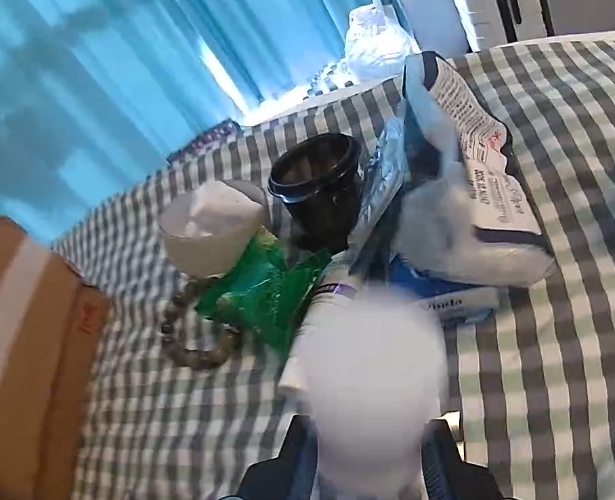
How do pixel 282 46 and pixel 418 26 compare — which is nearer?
pixel 418 26

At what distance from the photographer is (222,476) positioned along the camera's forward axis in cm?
19.5

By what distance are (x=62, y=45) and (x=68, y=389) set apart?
49.13 inches

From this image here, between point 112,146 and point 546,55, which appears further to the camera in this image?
point 112,146

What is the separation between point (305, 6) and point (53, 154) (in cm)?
126.2

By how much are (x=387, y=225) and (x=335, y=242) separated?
0.05 metres

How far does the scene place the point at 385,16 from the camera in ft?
4.08

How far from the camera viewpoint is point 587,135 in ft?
0.63

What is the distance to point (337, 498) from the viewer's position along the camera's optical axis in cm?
15.6

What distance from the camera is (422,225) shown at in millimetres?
164

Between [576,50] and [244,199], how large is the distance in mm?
259

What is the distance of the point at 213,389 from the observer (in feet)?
0.79

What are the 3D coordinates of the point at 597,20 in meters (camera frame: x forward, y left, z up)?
(1.072, -0.969, 0.895)

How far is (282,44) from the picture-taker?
1844mm

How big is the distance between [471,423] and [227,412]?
13.7cm

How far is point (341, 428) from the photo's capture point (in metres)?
0.10

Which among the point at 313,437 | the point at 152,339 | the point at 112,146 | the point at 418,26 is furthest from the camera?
the point at 418,26

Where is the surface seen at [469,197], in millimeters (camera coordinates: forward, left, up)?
(146, -59, 21)

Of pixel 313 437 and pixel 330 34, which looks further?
pixel 330 34

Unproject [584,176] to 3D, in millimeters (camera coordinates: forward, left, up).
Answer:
(185, -144, 46)

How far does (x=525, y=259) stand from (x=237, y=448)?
0.17 m

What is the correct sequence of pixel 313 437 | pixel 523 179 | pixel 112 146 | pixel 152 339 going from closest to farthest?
pixel 313 437
pixel 523 179
pixel 152 339
pixel 112 146

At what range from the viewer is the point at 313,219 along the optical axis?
23.6 cm
